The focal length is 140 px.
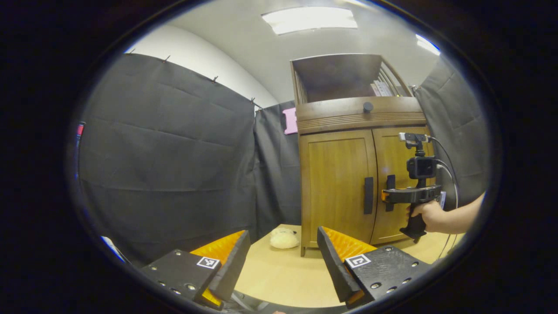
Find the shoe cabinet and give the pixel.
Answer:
(348,183)

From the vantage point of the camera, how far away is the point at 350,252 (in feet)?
0.226

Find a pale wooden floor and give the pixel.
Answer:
[279, 274]
